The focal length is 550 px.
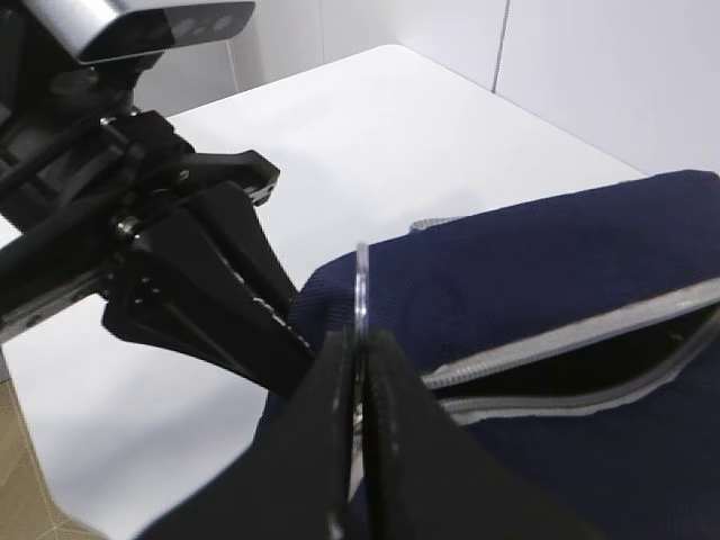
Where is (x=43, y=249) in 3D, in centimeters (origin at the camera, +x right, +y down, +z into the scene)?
(-9.8, 0.0, 17.1)

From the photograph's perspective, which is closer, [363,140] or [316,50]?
[363,140]

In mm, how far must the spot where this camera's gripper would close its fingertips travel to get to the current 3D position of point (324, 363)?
24

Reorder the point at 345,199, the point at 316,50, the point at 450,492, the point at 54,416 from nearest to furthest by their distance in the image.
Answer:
the point at 450,492 < the point at 54,416 < the point at 345,199 < the point at 316,50

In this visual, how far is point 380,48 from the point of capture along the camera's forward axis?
851 mm

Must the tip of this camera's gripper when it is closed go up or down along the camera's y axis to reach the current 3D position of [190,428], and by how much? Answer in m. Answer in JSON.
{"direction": "down", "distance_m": 0.103}

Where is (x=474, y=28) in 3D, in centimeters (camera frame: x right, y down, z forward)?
(14.6, -28.9, 72.6)

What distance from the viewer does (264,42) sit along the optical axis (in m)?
1.245

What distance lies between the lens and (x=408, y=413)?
83mm

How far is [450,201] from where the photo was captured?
57.9cm

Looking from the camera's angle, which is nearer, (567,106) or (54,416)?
(54,416)

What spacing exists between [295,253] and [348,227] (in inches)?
2.45

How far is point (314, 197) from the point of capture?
59.0cm

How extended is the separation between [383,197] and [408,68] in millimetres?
303

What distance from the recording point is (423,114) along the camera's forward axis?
709mm

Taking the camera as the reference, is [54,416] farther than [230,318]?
Yes

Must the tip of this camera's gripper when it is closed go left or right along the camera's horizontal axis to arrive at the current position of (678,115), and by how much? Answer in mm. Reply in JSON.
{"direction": "right", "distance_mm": 313}

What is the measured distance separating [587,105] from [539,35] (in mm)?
100

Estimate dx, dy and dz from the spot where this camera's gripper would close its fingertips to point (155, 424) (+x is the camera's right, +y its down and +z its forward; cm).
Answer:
(-14.8, 10.1, 28.0)

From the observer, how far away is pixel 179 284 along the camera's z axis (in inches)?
7.21

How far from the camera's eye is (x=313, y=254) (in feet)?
1.720

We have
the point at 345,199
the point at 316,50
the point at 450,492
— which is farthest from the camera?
the point at 316,50

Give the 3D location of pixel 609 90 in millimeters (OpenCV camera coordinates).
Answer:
(266, -171, 601)

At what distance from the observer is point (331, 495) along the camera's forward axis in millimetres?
63

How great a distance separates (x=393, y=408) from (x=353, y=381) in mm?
16

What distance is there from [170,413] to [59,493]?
82 millimetres

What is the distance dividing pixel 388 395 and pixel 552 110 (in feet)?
2.150
